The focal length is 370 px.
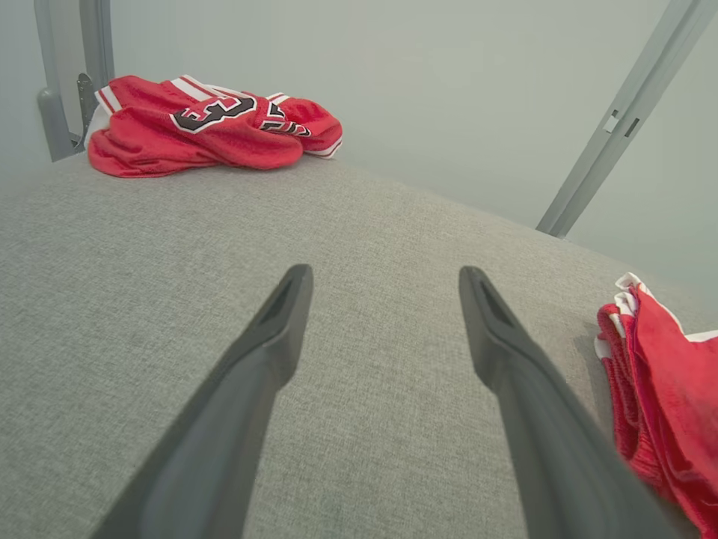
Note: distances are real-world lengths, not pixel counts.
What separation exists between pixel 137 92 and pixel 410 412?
37.8cm

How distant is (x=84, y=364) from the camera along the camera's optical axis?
0.19 metres

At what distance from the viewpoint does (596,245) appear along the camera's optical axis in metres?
0.75

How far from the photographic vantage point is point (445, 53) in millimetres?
614

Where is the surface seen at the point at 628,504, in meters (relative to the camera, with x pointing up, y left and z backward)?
(-0.035, -0.039, -0.051)

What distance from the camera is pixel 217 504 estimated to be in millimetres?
58

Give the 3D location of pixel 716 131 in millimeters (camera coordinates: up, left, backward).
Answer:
(243, -631, -583)

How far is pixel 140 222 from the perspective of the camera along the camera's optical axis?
0.28 m

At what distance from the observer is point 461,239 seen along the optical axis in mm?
360

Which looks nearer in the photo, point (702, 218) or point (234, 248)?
point (234, 248)

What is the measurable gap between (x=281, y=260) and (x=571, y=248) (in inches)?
13.84

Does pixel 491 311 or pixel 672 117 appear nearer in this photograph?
pixel 491 311

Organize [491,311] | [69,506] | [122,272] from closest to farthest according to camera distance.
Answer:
[491,311], [69,506], [122,272]

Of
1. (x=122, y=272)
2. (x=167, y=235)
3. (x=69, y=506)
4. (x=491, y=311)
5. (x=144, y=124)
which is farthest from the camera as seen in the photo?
(x=144, y=124)

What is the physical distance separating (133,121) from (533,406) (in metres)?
0.39

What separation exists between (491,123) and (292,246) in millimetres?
541

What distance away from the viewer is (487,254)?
0.35 meters

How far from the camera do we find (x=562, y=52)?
57.2cm

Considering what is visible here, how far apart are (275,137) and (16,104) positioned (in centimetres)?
59.3

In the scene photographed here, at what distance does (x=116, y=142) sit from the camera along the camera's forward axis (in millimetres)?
328

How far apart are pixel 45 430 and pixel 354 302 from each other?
173 mm

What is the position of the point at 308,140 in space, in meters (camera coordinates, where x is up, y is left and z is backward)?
(0.153, 0.058, -0.426)

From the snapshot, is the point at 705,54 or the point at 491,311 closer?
the point at 491,311
